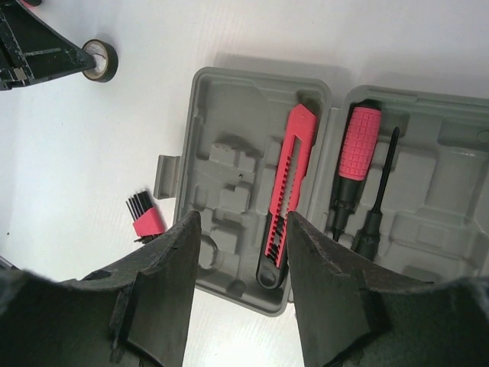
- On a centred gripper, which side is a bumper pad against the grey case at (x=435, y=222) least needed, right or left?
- Left
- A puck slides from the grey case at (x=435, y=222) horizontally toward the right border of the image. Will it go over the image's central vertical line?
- No
